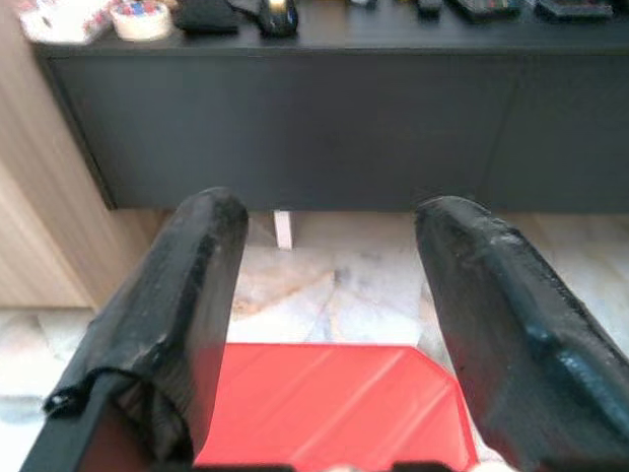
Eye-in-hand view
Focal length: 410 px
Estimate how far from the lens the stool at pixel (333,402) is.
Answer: 36.6 cm
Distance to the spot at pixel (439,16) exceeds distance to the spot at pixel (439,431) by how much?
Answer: 41.1 cm
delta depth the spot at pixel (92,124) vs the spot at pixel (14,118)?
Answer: 12.4 cm
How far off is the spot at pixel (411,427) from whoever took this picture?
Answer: 35.0 cm
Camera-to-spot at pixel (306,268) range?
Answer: 109.2 cm
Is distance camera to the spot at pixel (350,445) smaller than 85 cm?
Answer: yes
